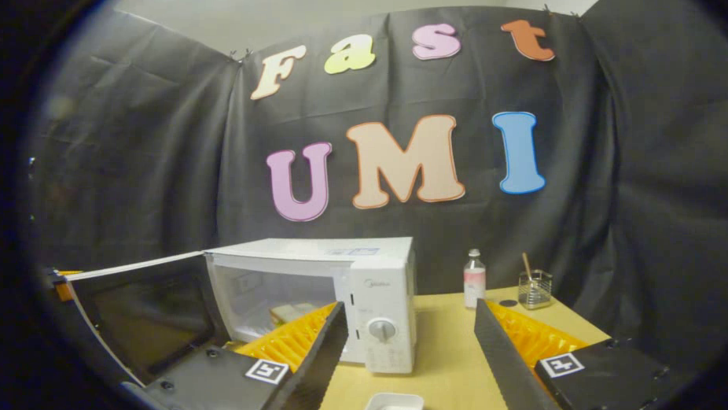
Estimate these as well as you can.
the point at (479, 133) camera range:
0.712 meters.
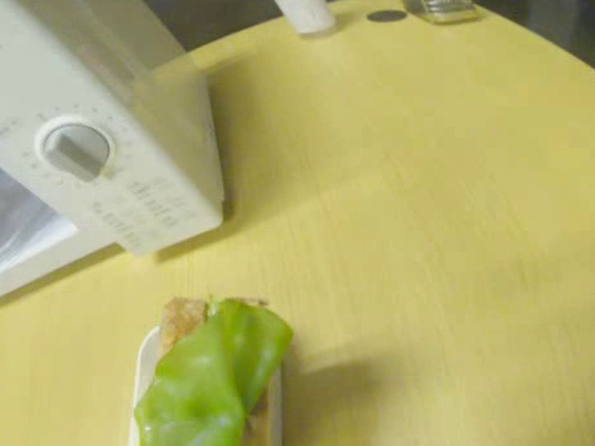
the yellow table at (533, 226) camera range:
0.239 meters.
